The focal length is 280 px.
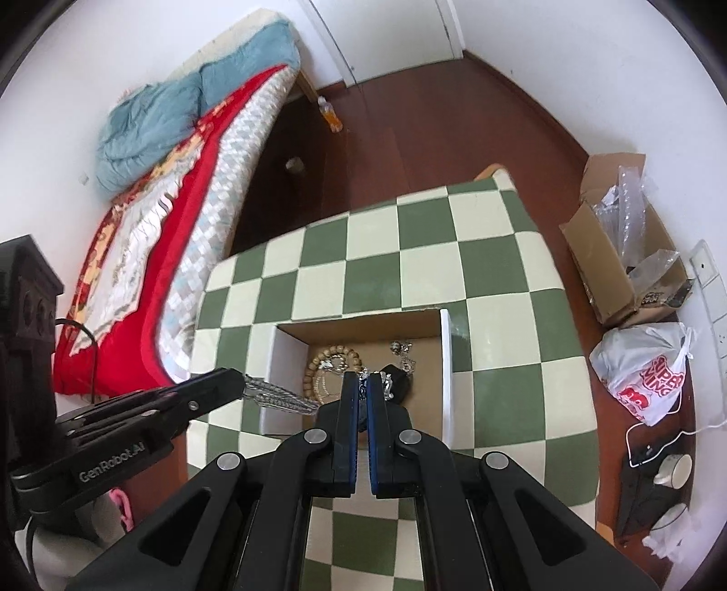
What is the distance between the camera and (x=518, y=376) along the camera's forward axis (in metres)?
0.241

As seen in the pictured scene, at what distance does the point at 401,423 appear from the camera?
0.086 meters

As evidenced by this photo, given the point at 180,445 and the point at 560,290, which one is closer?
the point at 560,290

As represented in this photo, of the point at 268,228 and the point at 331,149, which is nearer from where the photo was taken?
the point at 268,228

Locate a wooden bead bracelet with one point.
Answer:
[332, 355]

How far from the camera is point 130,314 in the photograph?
475mm

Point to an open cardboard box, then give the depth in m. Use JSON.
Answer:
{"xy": [445, 364], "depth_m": 0.208}

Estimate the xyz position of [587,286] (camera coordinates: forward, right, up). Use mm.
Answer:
(537, 572, 57)

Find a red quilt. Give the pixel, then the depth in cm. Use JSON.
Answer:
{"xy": [168, 257], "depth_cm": 51.8}

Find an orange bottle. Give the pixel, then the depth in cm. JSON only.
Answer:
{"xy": [332, 116], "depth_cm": 125.0}

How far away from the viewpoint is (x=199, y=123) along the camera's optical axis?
1.203 meters

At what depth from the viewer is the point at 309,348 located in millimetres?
339

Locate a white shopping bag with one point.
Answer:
(650,378)

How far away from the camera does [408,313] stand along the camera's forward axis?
241 mm

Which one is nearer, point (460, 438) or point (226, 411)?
point (460, 438)

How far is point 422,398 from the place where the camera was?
271mm

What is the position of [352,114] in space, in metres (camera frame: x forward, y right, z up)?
(1.370, -0.050, 1.148)

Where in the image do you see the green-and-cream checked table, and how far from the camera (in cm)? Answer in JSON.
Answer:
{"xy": [500, 341], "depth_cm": 26.2}

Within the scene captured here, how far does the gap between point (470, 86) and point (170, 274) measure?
5.656 feet

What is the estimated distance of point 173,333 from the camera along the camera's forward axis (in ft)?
1.490

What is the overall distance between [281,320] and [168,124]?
168.3 centimetres

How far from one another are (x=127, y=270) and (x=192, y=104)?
1284 millimetres

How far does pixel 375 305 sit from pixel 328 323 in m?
0.081
